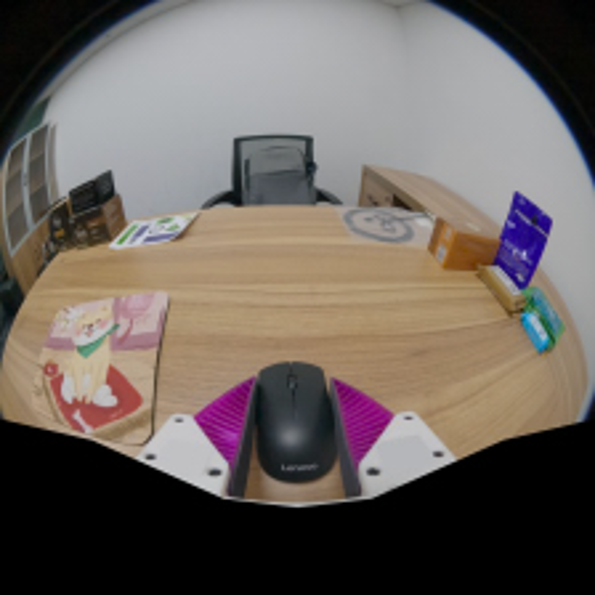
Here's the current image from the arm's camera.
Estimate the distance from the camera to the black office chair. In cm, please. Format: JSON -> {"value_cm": 97.1}
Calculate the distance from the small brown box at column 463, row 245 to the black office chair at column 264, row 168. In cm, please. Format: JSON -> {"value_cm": 93.8}
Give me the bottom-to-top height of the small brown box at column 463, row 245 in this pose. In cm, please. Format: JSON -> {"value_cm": 7.7}
